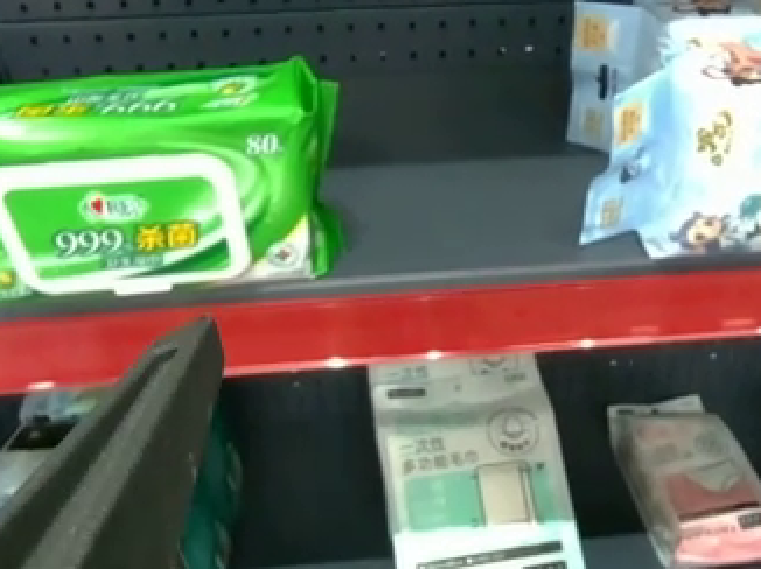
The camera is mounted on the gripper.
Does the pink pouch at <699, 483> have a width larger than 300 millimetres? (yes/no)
no
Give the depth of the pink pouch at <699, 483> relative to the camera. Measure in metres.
0.776 metres
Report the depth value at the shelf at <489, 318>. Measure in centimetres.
43.1 centimetres
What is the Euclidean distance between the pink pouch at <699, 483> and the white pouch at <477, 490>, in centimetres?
23.4 centimetres
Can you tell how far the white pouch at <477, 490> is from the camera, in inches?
27.9 inches
